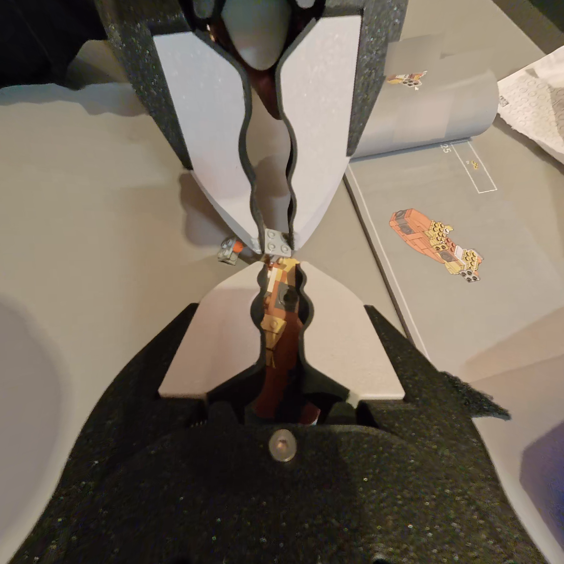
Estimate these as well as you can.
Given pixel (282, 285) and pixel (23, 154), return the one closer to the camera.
Pixel (282, 285).

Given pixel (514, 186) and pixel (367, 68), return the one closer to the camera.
Pixel (367, 68).

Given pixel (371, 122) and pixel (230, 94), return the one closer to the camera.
Pixel (230, 94).

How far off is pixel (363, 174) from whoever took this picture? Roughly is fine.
20 cm.

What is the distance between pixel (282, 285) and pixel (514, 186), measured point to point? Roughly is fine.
22 cm.

